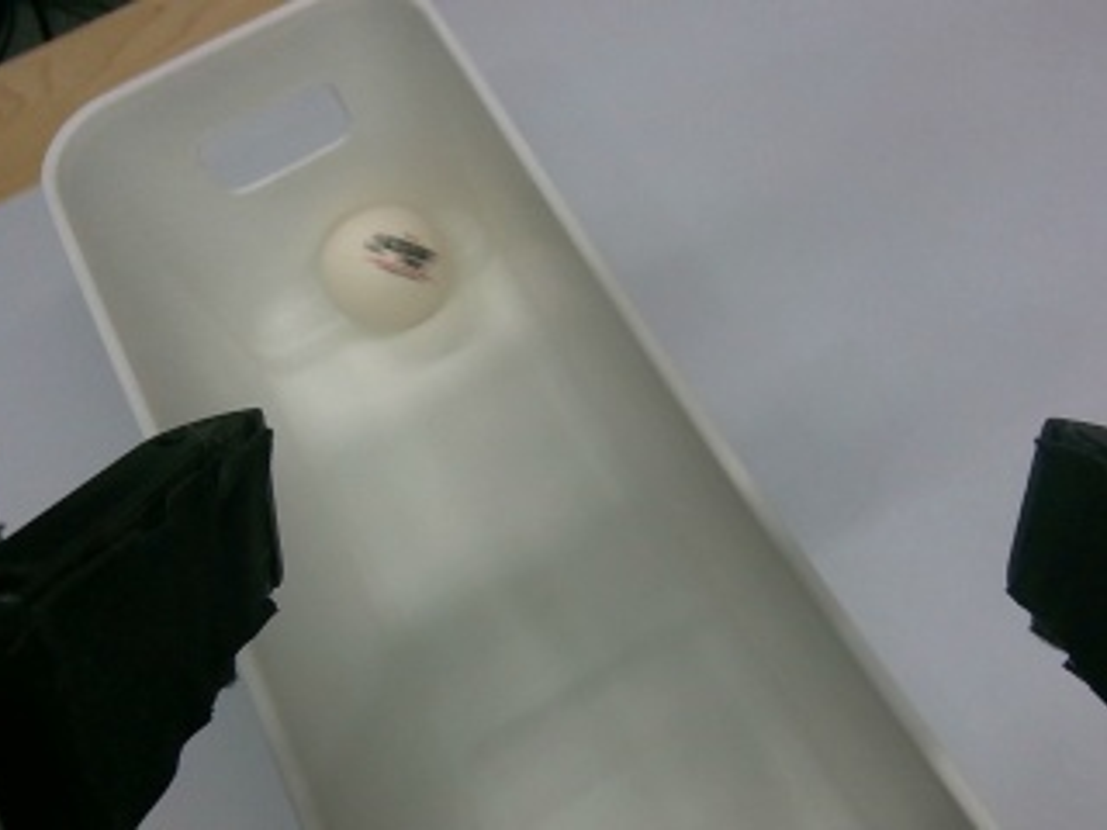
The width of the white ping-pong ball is 37 mm.
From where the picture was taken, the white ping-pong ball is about 225 mm away.
